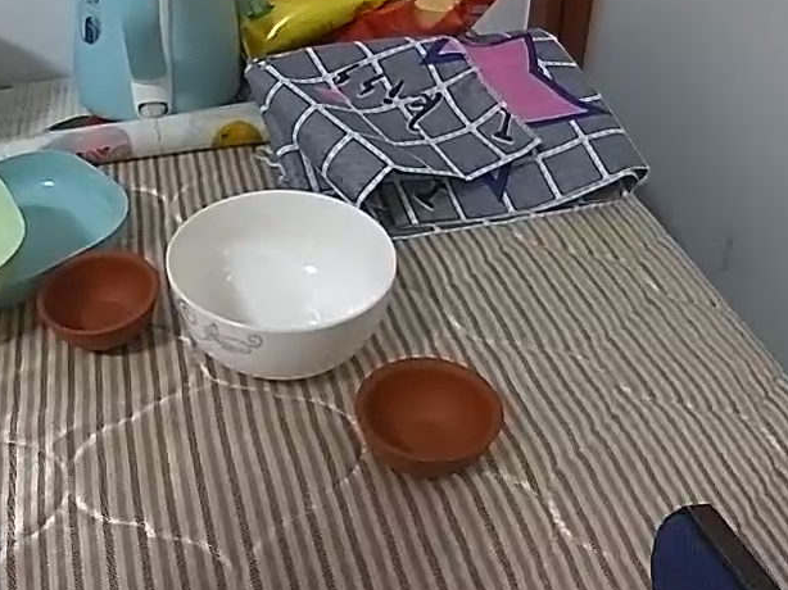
Imagine wiping the image blank with a sideways stroke beginning at the left border. Does the blue kettle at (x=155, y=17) vanish ahead of the centre point?
a. no
b. yes

b

Suppose the blue kettle gets flicked horizontally so it leaves the picture as soon as possible. Does it go left or right?
a. right
b. left

b

